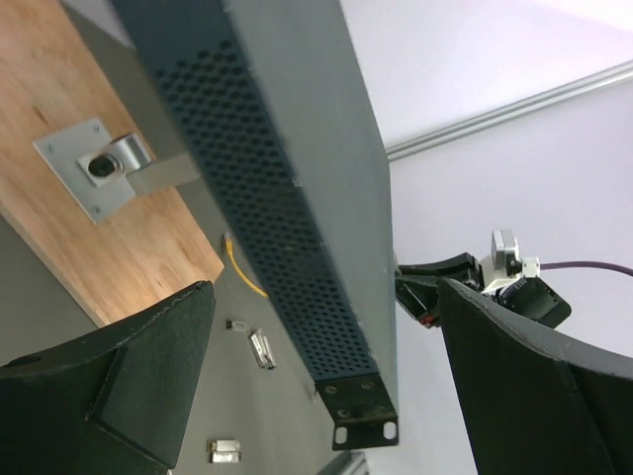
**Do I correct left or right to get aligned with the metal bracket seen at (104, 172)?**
left

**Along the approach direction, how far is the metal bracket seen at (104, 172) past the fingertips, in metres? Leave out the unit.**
0.23

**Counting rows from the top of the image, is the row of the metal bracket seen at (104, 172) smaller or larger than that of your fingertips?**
smaller

